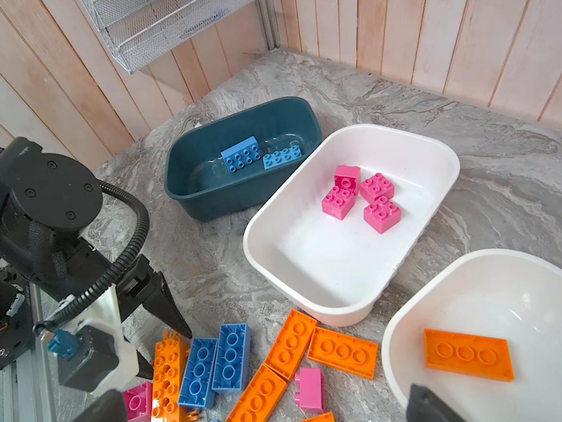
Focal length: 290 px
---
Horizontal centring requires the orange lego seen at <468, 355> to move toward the left.
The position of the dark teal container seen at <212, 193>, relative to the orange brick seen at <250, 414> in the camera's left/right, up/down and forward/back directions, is 2.3 inches to the left, 8.5 inches up and 4.9 inches forward.
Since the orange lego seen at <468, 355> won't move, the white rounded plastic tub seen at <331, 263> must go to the right in the image to meet it.
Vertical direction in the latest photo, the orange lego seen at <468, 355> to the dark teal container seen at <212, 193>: up.
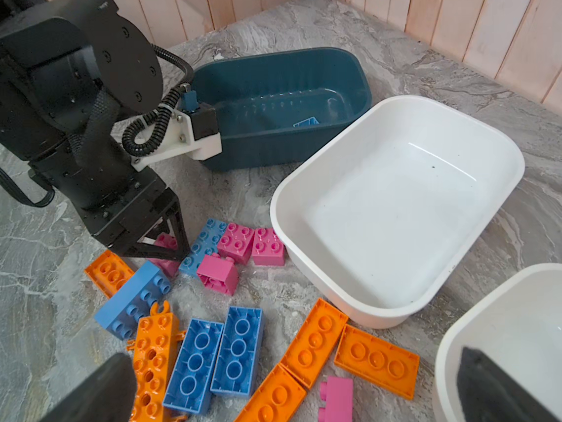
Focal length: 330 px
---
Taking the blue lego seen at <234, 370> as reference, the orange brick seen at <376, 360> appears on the right side in the photo.
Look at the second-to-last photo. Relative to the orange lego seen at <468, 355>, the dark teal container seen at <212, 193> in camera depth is farther.
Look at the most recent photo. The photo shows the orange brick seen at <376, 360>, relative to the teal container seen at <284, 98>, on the right.
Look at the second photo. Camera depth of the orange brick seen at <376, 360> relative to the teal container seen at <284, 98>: closer.
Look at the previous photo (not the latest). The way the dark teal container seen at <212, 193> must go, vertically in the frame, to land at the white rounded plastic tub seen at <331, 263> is down.
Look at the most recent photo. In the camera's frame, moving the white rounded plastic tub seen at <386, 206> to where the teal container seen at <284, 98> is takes 4.7 inches to the left, 5.7 inches up and 5.4 inches forward.
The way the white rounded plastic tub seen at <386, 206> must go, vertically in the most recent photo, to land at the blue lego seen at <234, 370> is down.
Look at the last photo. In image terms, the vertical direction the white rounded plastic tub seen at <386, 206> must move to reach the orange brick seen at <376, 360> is down.
